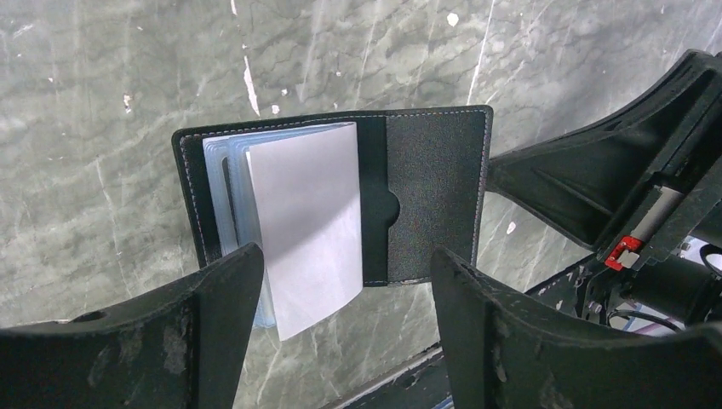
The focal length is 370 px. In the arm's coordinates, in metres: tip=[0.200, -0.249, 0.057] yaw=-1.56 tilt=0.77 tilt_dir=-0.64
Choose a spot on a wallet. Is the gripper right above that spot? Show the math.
Wallet: pixel (422, 145)
Where the gripper would land: (315, 226)
Error right in the image ≈ 0.061 m
Error up in the image ≈ 0.035 m
Image right, in the arm's axes = (cos(yaw), sin(yaw)) = (cos(-1.56), sin(-1.56)) = (0.011, -1.000)
Image up, in the arm's axes = (-sin(yaw), cos(yaw)) = (1.000, 0.011)
Move = error right * image right + error up * image up = 0.061 * (0.011, -1.000) + 0.035 * (1.000, 0.011) = (0.036, -0.061) m
New position = tip + move = (0.200, -0.249) + (0.036, -0.061) = (0.236, -0.310) m
Length of the move = sqrt(0.036^2 + (-0.061)^2) = 0.071 m
Lined up (within 0.02 m)? 0.071 >= 0.02, so no
